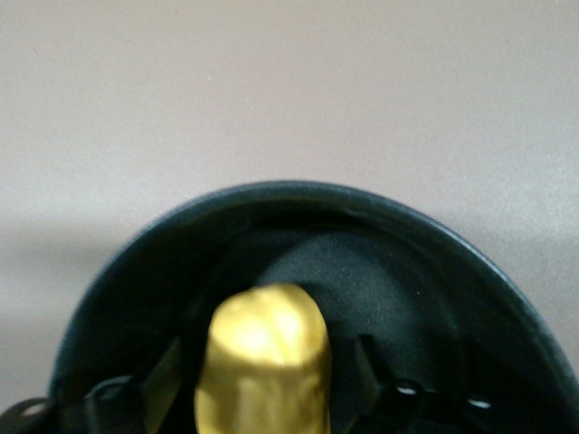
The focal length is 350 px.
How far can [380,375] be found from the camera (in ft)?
0.389

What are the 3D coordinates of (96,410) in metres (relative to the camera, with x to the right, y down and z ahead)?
(-0.056, 0.055, 0.099)

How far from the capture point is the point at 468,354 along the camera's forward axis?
6.51 inches

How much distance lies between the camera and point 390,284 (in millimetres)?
179

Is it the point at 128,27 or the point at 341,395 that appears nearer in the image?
the point at 341,395

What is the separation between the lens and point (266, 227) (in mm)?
189

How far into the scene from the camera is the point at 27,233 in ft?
0.743

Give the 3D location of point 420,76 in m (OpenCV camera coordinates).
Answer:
(0.069, -0.076, 0.186)

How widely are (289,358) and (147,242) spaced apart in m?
0.077

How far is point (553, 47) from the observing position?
17.5 centimetres

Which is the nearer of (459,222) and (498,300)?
(498,300)

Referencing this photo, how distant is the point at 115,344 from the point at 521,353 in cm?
14.5

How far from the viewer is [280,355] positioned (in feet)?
0.483

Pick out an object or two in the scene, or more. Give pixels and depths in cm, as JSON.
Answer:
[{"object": "yellow potato", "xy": [265, 363], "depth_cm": 14.7}, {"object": "pot", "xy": [416, 298], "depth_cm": 17.5}]

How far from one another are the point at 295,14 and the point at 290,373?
19.2cm

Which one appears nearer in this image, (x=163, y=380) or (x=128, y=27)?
(x=163, y=380)

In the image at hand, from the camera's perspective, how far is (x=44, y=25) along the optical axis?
0.233 m
